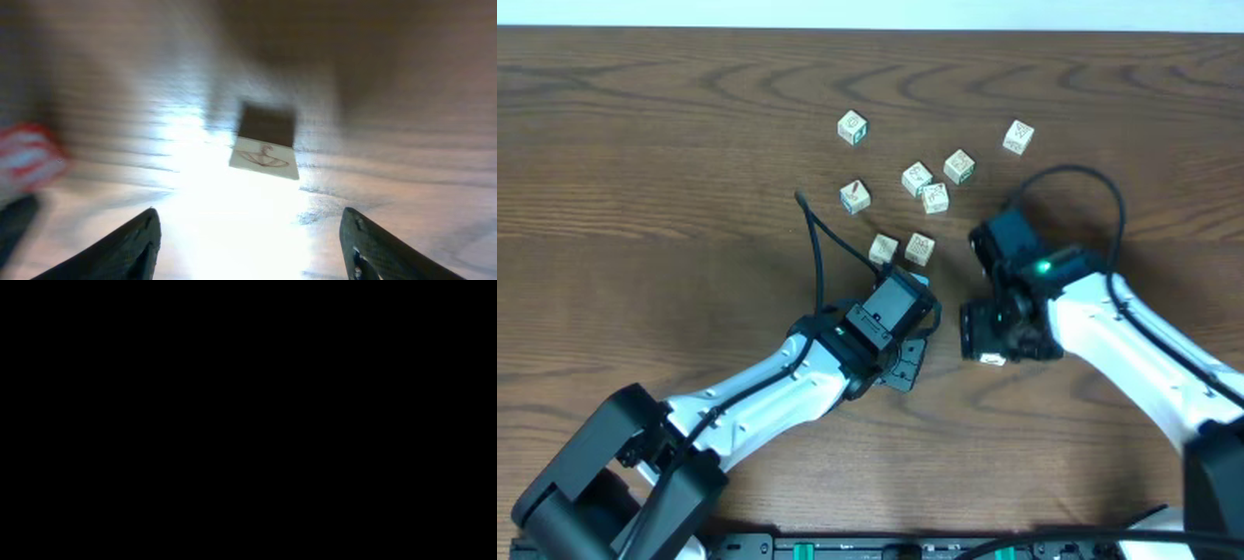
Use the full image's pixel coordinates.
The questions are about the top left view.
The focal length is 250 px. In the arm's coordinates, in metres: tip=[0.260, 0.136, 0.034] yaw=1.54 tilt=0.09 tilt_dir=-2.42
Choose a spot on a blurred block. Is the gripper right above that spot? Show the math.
Blurred block: pixel (264, 156)
Spot straight below the gripper: (252, 170)
Offset right in the image: about 0.007 m
Offset up in the image: about 0.013 m
Image right, in the arm's axes = (cos(yaw), sin(yaw)) = (cos(1.54), sin(1.54)) = (0.031, 1.000)
Image up, in the arm's axes = (-sin(yaw), cos(yaw)) = (-1.000, 0.031)
Move = offset right * image right + offset up * image up = 0.007 * (0.031, 1.000) + 0.013 * (-1.000, 0.031) = (-0.013, 0.007) m
New position = tip + move = (0.260, 0.136) + (-0.013, 0.007) = (0.247, 0.143) m
Distance to move = sqrt((-0.013)^2 + 0.007^2) = 0.015 m
Lined up (within 0.02 m)? 0.015 < 0.02, so yes
